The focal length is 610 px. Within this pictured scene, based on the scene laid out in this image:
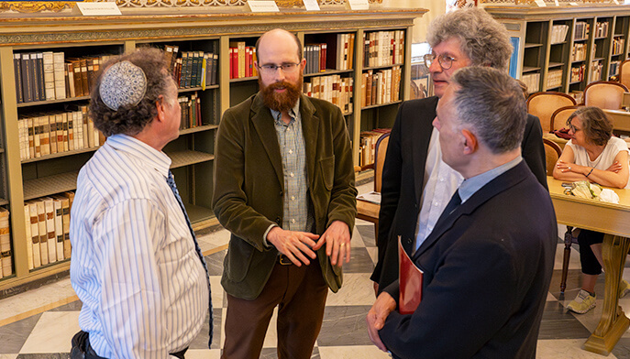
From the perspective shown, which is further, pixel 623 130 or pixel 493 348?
pixel 623 130

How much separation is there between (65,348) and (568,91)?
9285 millimetres

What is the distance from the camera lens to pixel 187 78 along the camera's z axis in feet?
15.8

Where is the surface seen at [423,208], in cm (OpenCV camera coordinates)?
(37, 10, 212)

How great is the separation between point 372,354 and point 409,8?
14.9 ft

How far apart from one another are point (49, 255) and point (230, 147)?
2.57 meters

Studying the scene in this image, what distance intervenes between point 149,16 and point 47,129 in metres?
1.05

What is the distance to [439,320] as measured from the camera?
1.38 metres

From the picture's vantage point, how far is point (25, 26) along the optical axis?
3711mm

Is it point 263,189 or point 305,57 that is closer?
point 263,189

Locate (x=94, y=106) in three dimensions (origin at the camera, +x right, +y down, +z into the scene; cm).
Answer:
(-58, -19, 161)

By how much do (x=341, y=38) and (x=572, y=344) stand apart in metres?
3.68

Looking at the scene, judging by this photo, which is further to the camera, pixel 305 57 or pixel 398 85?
pixel 398 85

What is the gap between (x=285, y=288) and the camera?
2.46 metres

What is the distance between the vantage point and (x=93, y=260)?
60.6 inches

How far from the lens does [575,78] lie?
10.6m

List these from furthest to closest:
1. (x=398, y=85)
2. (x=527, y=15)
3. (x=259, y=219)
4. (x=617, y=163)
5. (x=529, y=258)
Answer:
(x=527, y=15)
(x=398, y=85)
(x=617, y=163)
(x=259, y=219)
(x=529, y=258)

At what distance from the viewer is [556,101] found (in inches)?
270

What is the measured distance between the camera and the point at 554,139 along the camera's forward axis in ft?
18.6

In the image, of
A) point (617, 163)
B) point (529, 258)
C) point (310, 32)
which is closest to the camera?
point (529, 258)

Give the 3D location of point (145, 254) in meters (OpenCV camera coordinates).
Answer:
(-0.41, 0.18, 1.48)

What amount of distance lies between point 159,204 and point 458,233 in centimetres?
74

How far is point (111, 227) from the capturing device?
1.44 m
